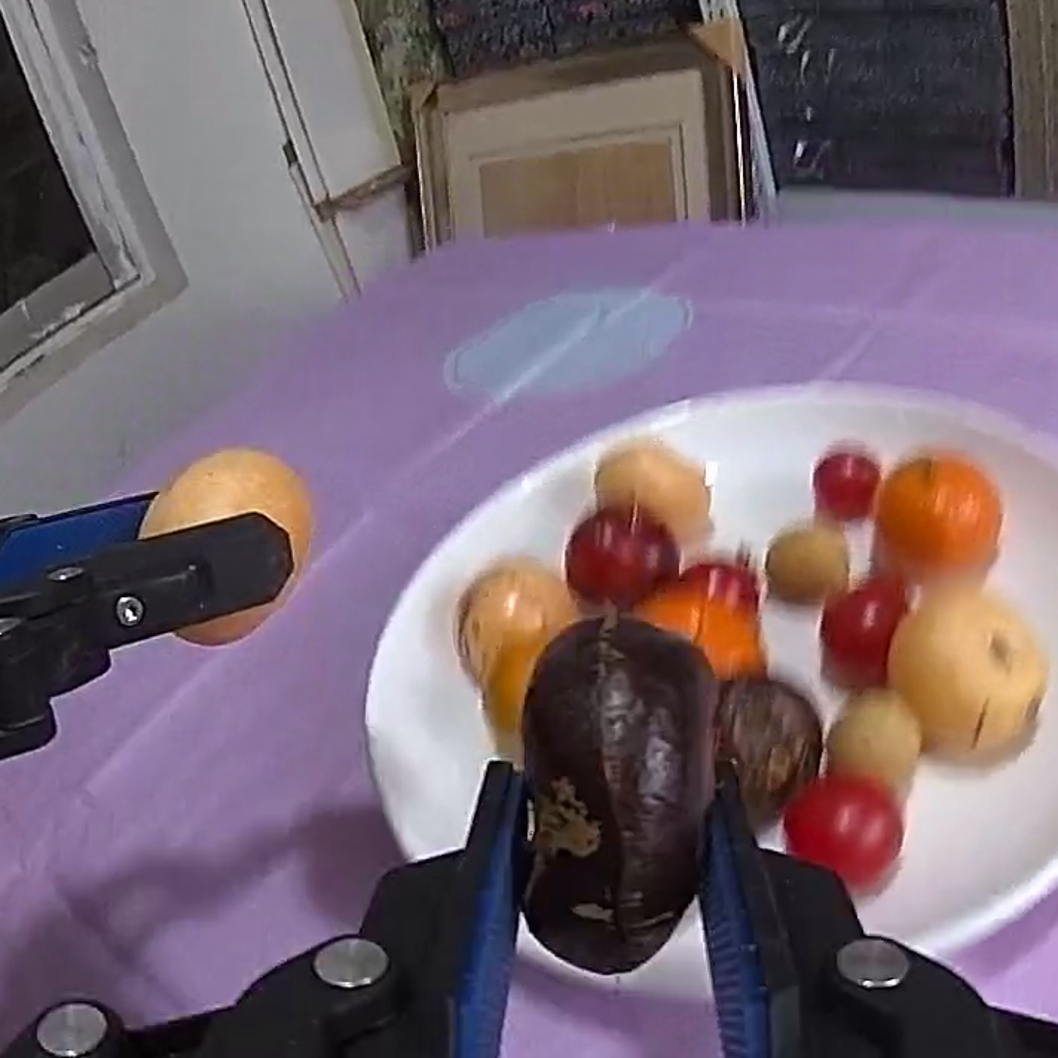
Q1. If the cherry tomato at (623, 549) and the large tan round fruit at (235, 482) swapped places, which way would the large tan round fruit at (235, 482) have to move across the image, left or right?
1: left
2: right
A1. 2

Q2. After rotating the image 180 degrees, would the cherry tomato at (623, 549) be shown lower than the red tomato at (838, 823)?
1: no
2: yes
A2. 2

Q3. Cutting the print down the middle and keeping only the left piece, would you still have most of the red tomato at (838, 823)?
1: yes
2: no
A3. 2

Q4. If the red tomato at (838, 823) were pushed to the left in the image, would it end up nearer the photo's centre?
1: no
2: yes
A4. 2

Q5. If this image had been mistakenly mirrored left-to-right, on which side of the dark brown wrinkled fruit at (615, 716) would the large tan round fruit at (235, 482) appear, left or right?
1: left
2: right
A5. 2

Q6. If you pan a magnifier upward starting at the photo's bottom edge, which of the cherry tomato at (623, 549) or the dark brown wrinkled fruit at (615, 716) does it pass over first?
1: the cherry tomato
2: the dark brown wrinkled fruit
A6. 2

